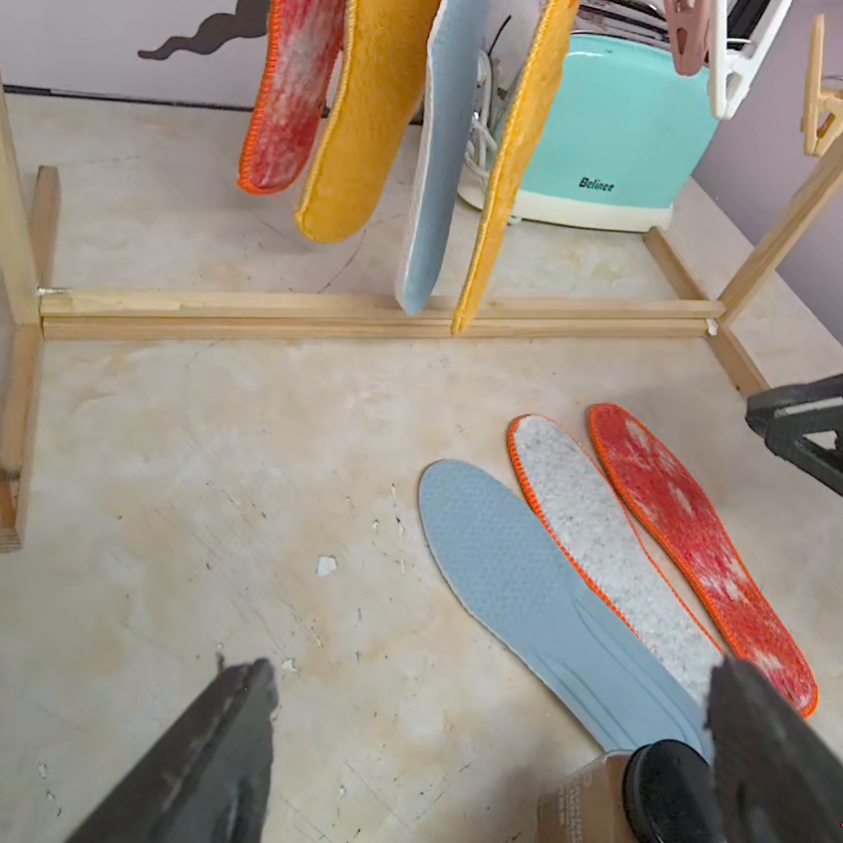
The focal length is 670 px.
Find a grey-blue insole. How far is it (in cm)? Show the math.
Pixel: (508, 570)
Edges: (517, 655), (591, 592)
Size in pixels = √((591 - 517)² + (655 - 592)²) = 97 px
Actual size ≈ 6.5 cm
Depth = focal length · actual size / size in pixels = 670 · 6.5 / 97 = 44.9 cm
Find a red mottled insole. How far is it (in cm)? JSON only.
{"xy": [647, 475], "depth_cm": 53.4}
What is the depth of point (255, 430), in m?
0.435
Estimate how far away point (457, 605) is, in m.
0.410
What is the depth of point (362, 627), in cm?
38.0
